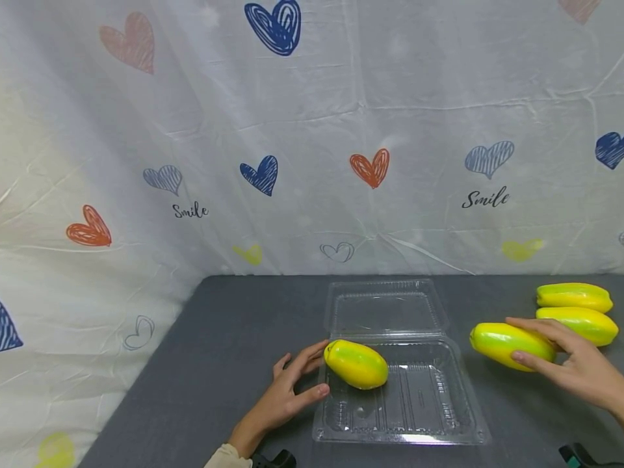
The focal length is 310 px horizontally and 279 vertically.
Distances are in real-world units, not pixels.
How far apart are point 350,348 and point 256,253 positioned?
0.358m

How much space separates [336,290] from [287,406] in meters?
0.310

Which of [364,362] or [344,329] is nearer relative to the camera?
[364,362]

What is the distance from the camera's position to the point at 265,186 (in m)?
0.594

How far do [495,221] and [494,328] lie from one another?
24.7cm

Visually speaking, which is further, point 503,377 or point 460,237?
point 460,237

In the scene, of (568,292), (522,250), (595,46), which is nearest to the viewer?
(595,46)

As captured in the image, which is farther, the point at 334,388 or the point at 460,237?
the point at 460,237

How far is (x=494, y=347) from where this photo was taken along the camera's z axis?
43.4cm

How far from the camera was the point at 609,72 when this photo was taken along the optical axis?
409 millimetres

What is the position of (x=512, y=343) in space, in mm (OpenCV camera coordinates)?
(284, 171, 422)

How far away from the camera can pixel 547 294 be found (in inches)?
21.96

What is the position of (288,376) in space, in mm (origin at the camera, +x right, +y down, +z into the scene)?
(-37, 248, 488)

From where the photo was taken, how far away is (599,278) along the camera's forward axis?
25.42 inches

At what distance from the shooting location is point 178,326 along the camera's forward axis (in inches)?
27.50

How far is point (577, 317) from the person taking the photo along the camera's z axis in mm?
498

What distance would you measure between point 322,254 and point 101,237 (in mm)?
425

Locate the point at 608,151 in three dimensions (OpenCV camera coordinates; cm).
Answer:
(48.6, -15.1, 47.7)

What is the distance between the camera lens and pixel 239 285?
79.1 cm

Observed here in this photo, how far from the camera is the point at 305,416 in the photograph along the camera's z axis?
1.491 ft

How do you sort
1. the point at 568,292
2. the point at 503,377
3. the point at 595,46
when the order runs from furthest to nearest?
the point at 568,292 > the point at 503,377 > the point at 595,46

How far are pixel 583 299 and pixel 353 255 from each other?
44.2 cm

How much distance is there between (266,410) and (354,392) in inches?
5.80
